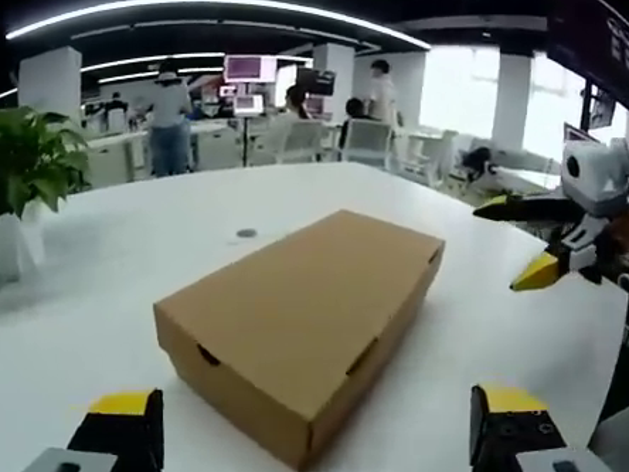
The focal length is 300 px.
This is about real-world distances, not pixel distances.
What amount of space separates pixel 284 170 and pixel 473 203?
3.30m

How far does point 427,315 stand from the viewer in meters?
0.36

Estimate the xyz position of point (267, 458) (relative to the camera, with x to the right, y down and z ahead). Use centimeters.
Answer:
(-3.7, 16.9, 18.2)

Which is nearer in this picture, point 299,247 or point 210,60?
point 299,247

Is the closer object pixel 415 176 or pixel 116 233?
pixel 116 233

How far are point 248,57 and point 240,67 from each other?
0.16 metres

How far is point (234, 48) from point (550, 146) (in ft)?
21.50

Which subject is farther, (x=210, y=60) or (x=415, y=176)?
(x=210, y=60)

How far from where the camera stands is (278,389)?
15.0 centimetres

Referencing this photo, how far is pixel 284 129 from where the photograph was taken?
8.332 feet

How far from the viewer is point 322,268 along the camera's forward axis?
0.897 ft

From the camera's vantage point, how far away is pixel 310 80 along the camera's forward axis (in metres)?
3.59

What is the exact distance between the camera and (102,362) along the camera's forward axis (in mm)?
241

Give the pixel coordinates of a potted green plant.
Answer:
(0,190)

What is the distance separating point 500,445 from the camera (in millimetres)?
58

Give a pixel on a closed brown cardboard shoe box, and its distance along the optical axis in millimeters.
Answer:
(303,308), 219 millimeters

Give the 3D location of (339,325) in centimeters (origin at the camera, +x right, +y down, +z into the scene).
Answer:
(1.8, 6.2, 20.4)

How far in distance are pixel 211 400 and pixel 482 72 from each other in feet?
19.08

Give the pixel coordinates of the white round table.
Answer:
(60,345)

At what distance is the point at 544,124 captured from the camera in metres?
3.44
